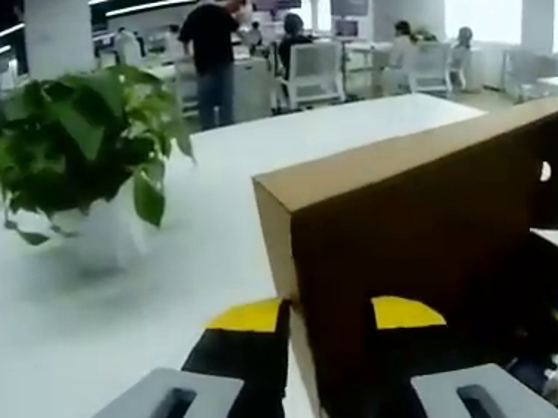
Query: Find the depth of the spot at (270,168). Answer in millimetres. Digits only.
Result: 695
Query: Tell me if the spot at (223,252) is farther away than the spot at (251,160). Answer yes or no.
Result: no
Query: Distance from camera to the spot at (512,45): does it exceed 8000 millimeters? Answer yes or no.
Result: no
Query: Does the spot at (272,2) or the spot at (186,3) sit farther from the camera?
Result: spot at (186,3)
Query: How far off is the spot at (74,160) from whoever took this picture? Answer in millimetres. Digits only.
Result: 301
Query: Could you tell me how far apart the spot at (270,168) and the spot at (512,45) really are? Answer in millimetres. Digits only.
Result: 5152
